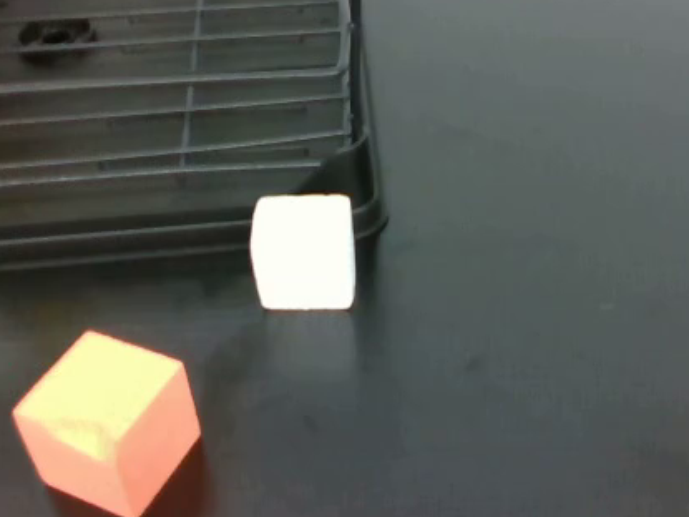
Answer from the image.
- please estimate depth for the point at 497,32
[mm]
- 456 millimetres
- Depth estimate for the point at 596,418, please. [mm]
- 300 millimetres
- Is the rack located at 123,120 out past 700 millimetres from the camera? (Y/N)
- N
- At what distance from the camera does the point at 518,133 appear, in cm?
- 40.1 centimetres
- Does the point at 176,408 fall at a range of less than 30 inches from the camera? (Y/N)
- Y
